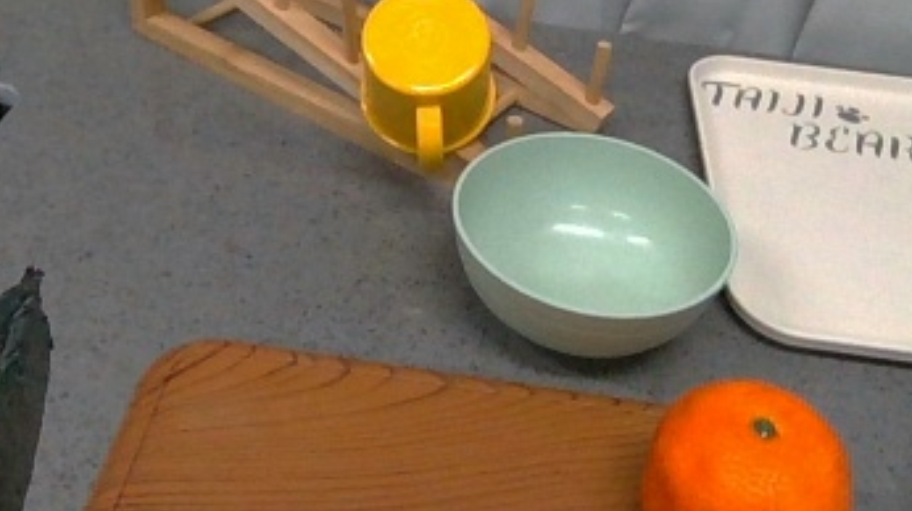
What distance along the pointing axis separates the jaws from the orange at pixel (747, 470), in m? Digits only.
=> 0.176
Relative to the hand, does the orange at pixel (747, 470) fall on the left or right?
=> right
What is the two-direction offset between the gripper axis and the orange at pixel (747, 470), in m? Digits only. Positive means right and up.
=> (0.117, -0.216)
